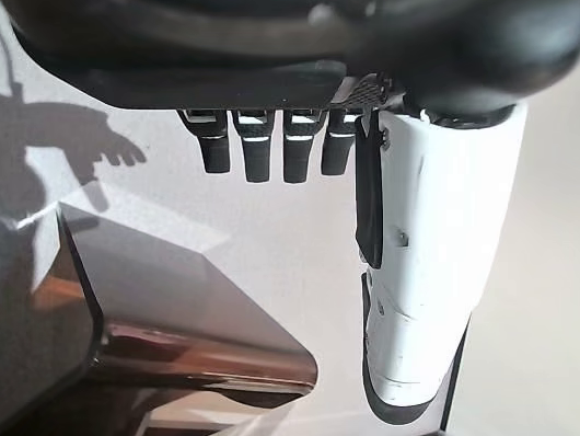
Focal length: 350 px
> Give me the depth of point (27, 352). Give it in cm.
Roughly 54.0 centimeters
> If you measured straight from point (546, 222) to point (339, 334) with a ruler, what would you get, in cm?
Roughly 105.9 centimeters
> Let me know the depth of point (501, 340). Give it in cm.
Roughly 162.0 centimeters
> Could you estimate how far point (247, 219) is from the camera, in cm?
Roughly 80.7 centimeters
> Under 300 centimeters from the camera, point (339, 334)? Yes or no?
Yes
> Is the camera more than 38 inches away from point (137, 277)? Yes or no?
No
